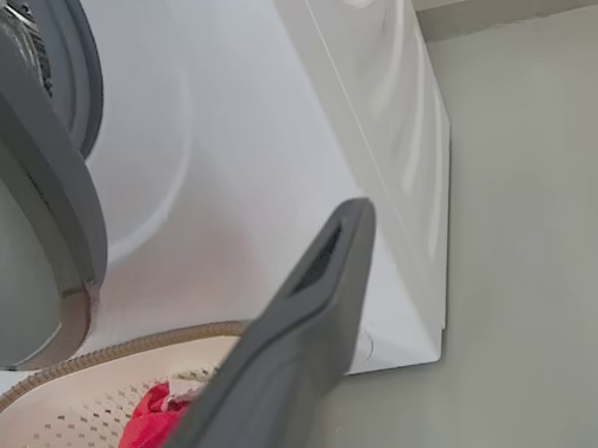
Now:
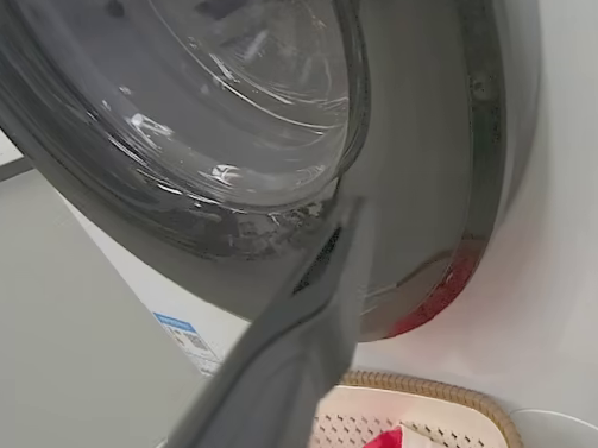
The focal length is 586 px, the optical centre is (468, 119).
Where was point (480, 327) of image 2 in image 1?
[205, 259]
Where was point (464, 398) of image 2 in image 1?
[213, 330]
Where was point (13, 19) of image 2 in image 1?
out of view
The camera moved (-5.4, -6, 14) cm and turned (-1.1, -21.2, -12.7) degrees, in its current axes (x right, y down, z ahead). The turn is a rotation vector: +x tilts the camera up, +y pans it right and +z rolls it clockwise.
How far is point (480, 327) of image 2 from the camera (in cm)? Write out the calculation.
Same point in image 1: (205, 259)
Lens distortion: small
Without the rotation = (205, 259) rotated by (1.1, 21.2, 12.7) degrees = (416, 202)
Disparity in y = 202 - 327 = -125 px
Pixels from centre = 202 - 119 = 83 px
Depth = (focal length * move down - pixels from centre * move ahead) / disparity = (586 * (-6) - 83 * 14) / (-125) = (-3516 - 1162) / (-125) = -4678 / (-125) = 37.4 cm
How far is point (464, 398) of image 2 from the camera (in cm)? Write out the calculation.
Same point in image 1: (213, 330)
Lens distortion: small
Without the rotation = (213, 330) rotated by (1.1, 21.2, 12.7) degrees = (410, 266)
Disparity in y = 266 - 398 = -132 px
Pixels from centre = 266 - 119 = 147 px
Depth = (focal length * move down - pixels from centre * move ahead) / disparity = (586 * (-6) - 147 * 14) / (-132) = (-3516 - 2058) / (-132) = -5574 / (-132) = 42.2 cm
